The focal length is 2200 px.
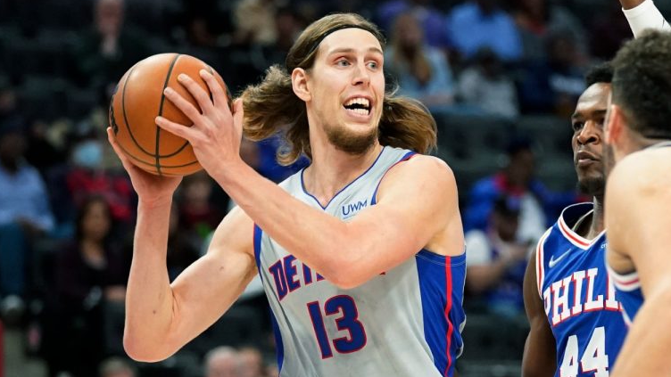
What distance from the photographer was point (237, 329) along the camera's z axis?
18064 millimetres

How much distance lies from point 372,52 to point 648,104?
2.90 m

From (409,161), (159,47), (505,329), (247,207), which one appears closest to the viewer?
(247,207)

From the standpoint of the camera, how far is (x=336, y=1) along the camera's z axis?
2644 cm

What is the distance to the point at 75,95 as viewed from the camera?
22.3 metres

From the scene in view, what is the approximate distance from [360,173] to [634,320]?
345 centimetres

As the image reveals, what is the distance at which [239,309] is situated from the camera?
18.0m

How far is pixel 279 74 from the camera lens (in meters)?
9.46

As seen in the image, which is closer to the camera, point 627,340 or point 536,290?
point 627,340

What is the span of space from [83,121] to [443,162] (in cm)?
1376

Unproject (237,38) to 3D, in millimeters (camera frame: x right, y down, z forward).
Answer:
(-1071, -1642, 24157)

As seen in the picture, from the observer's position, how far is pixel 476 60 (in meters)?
25.3

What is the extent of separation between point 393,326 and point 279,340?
27.2 inches

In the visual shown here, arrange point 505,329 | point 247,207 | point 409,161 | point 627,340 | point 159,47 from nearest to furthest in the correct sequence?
point 627,340 < point 247,207 < point 409,161 < point 505,329 < point 159,47

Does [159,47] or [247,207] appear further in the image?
[159,47]

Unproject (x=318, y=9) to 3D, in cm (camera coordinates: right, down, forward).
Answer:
(-19, -212, 2602)

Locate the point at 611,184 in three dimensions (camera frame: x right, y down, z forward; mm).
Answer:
(703, -9, 5612)

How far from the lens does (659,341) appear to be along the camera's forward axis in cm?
514

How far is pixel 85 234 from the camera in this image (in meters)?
17.4

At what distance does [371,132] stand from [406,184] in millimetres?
594

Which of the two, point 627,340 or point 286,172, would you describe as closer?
point 627,340

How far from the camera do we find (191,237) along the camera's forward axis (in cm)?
1845

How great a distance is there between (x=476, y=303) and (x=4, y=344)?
4032 millimetres
